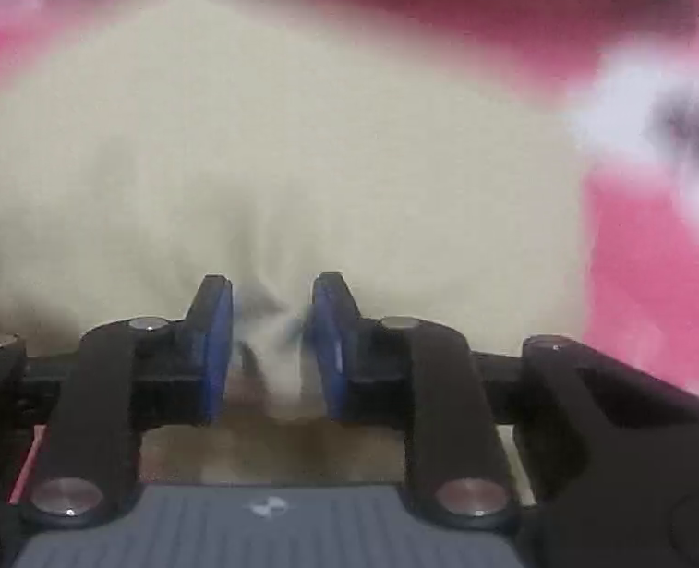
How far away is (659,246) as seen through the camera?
0.294m

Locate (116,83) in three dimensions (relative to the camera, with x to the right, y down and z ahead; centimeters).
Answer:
(-8.2, -6.9, 22.4)

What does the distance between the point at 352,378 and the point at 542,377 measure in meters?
0.026

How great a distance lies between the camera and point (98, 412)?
0.235ft

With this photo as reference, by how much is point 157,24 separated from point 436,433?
233 millimetres

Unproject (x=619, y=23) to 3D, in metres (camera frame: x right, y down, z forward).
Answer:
(0.245, -0.217, 0.546)

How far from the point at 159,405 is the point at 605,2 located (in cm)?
56.3

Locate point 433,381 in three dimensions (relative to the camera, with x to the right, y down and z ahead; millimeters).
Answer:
(10, 12, 84)

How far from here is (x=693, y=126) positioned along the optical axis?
1.335 feet

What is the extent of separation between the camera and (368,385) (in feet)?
0.306

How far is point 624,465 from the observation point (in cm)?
6.6

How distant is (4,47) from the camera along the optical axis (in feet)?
1.294

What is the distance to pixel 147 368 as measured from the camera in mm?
91

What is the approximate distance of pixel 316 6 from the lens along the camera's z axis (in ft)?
1.680

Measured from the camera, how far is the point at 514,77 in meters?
0.438

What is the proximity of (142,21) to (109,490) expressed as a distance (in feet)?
0.782
